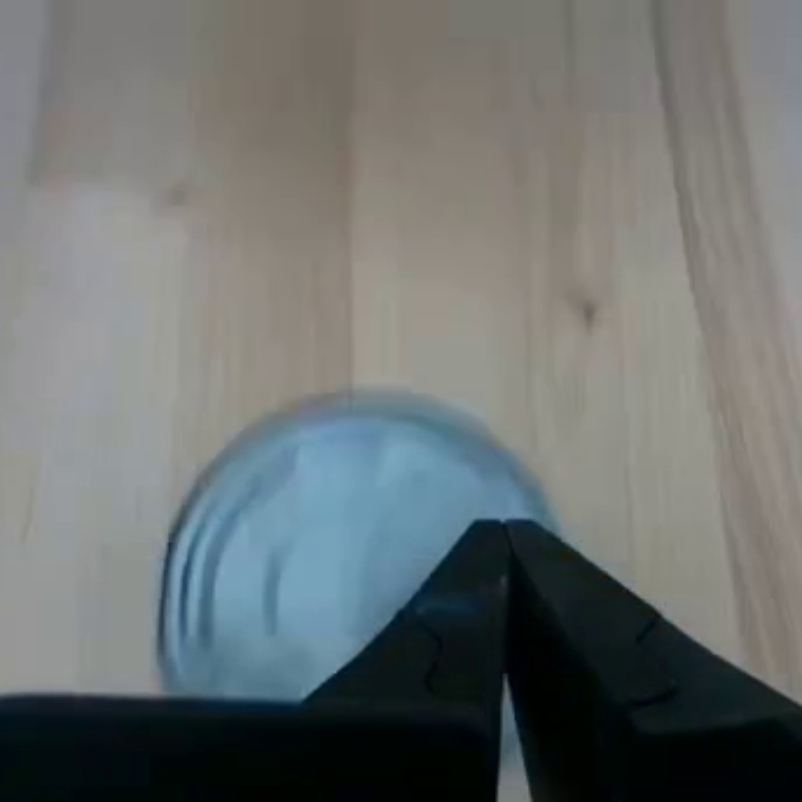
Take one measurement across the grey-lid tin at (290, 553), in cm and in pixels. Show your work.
Physical size ~ 9.3 cm
Endpoints: (160, 638), (482, 428)
Apparent size = sqrt((482 - 160)**2 + (638 - 428)**2) = 384 px
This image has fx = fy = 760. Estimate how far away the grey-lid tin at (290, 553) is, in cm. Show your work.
Depth = focal length * physical size / apparent size = 760 * 9.3 / 384 = 18.4 cm
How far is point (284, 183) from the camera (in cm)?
21.3
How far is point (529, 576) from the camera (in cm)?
8.6
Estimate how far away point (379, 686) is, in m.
0.06
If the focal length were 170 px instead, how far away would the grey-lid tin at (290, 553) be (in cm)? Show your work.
Depth = focal length * physical size / apparent size = 170 * 9.3 / 384 = 4.1 cm
